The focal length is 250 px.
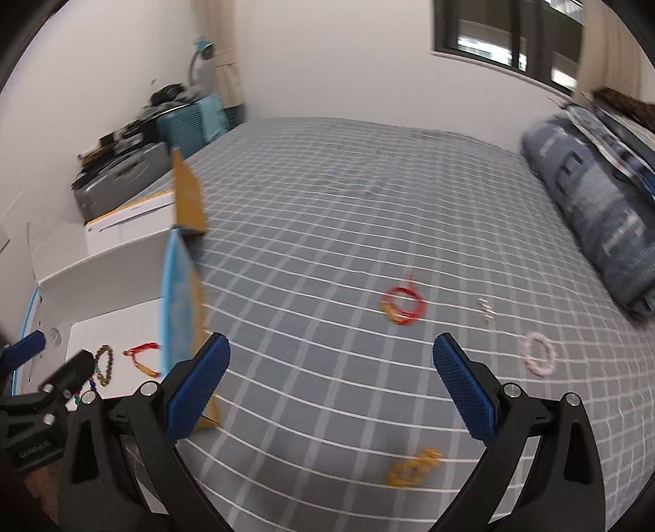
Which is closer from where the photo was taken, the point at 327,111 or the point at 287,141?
the point at 287,141

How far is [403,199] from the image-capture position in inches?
23.62

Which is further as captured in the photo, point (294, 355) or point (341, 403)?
point (294, 355)

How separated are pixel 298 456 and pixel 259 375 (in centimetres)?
10.7

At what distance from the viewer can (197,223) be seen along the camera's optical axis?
416mm

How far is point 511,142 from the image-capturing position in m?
0.825

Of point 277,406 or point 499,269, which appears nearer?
point 277,406

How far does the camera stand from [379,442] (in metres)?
0.210

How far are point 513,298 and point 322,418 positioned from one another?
0.354 metres

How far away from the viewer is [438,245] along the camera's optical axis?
0.463m

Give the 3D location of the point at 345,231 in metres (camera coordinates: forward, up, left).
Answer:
(0.493, 0.070, -0.022)

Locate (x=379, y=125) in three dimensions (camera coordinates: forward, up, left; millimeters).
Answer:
(977, 622, -198)

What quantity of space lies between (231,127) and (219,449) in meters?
1.421

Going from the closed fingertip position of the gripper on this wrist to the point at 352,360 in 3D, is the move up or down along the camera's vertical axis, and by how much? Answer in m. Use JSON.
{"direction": "down", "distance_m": 0.075}

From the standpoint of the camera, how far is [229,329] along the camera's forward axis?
1.031ft

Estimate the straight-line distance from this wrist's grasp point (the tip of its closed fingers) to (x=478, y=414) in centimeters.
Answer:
8.2

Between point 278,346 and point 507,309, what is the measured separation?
1.146 ft

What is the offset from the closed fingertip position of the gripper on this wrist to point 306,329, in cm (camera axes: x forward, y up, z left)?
(18.8, -4.4, 3.7)

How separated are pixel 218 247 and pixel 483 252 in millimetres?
522

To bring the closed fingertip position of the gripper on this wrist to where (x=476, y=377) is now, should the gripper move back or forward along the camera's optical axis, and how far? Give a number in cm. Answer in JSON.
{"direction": "back", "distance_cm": 5.7}

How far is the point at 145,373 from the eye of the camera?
249 mm

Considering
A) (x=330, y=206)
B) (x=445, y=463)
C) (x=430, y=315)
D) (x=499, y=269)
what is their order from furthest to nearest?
(x=330, y=206)
(x=499, y=269)
(x=430, y=315)
(x=445, y=463)

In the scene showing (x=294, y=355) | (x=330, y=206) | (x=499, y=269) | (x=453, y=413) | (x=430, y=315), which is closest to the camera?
(x=453, y=413)

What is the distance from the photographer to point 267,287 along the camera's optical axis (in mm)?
373

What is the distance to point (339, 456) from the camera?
0.200 meters

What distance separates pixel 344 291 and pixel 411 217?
27.6cm

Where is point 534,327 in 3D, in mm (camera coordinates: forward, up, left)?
(296, -96, -316)
